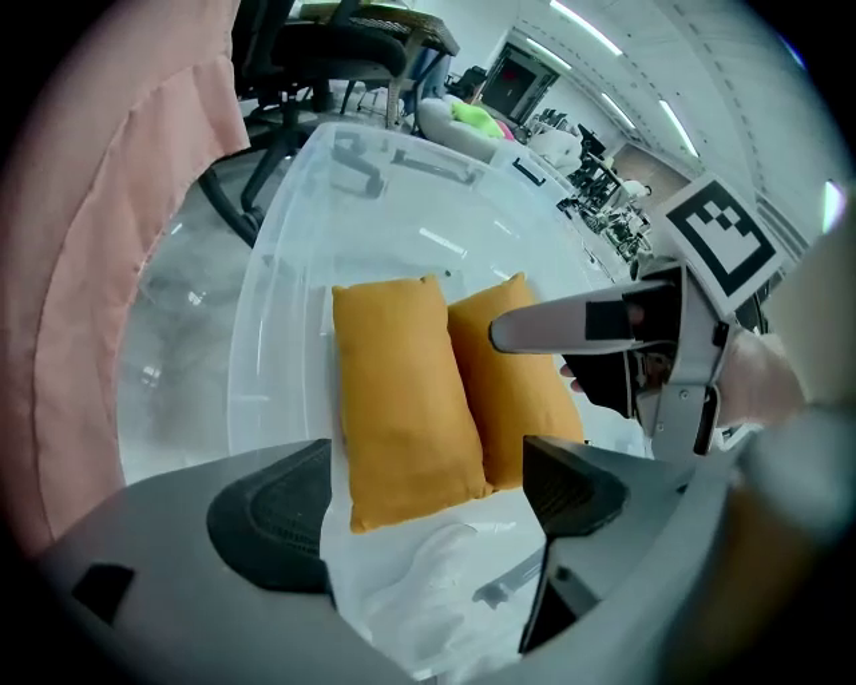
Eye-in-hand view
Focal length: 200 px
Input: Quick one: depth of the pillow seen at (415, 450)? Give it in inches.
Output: 8.7
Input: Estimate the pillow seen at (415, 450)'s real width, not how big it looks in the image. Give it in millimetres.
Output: 164
